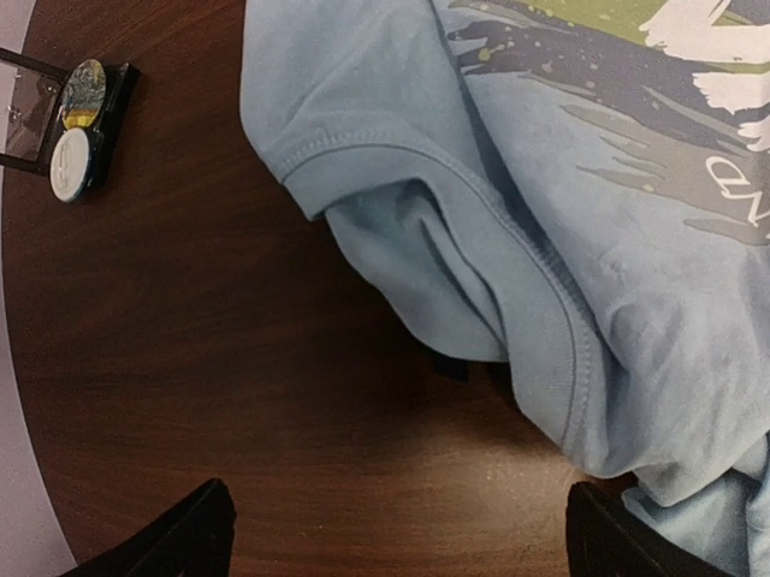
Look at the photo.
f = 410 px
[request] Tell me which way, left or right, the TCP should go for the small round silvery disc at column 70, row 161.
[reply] left
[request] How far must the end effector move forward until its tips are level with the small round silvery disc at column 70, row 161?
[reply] 11.7 cm
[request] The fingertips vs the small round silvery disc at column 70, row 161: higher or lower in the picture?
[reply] lower
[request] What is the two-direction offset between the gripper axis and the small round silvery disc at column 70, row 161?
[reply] 18.2 cm left, 8.9 cm up
